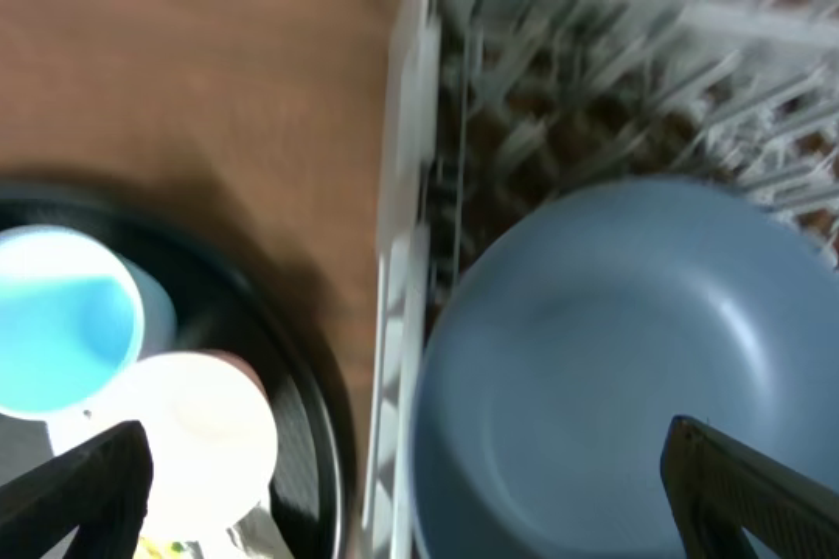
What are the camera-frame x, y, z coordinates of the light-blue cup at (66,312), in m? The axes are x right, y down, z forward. (-0.182, 0.020, 0.268)
